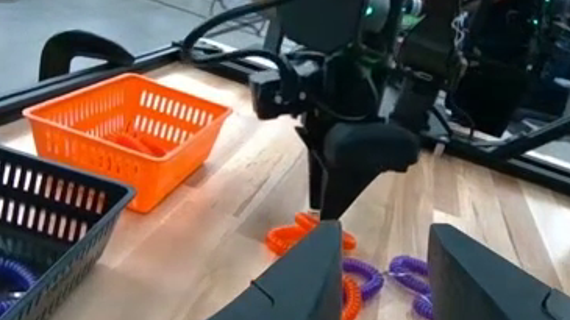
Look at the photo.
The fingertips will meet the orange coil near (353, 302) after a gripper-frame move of 0.008 meters to the left, 0.155 meters down and 0.198 meters forward.
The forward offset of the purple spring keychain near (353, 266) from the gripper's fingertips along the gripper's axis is 0.254 meters.
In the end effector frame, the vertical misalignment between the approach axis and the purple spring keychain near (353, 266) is 0.160 meters down.
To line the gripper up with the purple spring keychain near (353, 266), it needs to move 0.008 meters to the left.
